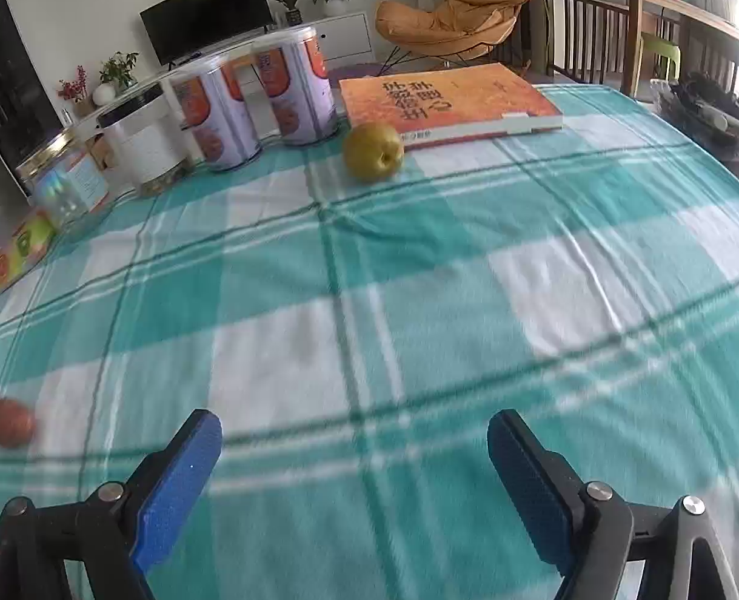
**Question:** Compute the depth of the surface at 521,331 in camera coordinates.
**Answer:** ~182mm

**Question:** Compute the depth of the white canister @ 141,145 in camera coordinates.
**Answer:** ~321mm

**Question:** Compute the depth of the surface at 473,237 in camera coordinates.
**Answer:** ~231mm

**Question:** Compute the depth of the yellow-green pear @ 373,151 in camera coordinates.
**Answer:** ~268mm

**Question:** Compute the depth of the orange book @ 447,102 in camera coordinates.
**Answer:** ~322mm

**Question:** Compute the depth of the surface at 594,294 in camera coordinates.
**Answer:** ~187mm

